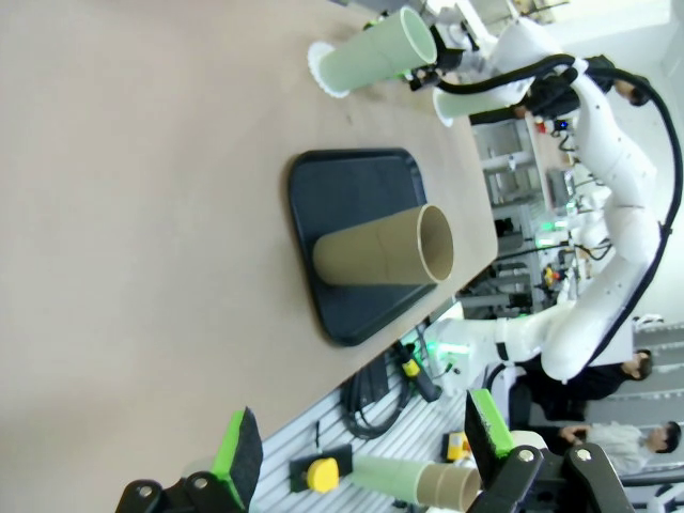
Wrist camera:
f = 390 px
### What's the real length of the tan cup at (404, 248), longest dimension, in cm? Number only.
16.8

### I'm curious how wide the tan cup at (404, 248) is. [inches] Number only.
2.8

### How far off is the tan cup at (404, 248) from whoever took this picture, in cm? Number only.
38.5

